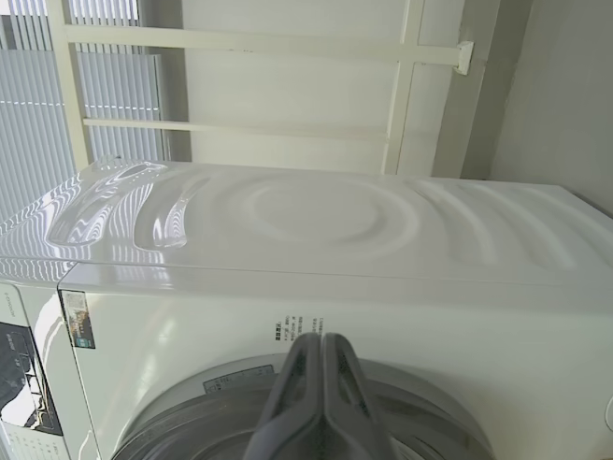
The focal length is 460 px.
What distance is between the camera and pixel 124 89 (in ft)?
3.638

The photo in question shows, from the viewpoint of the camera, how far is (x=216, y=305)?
15.72 inches

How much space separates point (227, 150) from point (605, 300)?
91.2cm

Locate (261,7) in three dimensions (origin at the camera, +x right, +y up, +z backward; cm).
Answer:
(-10.1, 49.6, -107.0)

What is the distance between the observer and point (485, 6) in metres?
0.911

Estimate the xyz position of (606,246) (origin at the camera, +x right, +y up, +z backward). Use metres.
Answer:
(0.334, -0.018, -0.507)

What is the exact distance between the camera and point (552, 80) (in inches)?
30.39

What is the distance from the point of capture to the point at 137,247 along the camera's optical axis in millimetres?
468

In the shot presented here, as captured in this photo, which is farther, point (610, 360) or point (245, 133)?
point (245, 133)

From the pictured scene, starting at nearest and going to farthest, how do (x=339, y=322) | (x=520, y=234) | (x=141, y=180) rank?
(x=339, y=322) < (x=520, y=234) < (x=141, y=180)

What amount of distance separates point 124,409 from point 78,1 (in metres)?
1.000

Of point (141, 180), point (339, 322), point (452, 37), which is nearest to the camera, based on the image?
point (339, 322)

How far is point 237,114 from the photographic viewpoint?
1116 mm

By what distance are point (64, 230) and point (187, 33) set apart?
654mm

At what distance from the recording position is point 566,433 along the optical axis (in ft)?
1.495

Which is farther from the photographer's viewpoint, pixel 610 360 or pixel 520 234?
pixel 520 234

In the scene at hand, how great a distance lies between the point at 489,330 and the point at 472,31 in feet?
2.502

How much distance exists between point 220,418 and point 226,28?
0.939 meters

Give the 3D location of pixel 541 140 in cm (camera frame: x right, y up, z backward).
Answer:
(39.6, 14.9, -78.6)

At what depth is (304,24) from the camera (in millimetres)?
1076

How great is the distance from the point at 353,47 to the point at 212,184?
521mm

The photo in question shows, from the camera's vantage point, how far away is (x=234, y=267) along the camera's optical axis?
438mm

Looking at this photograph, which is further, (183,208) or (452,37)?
(452,37)
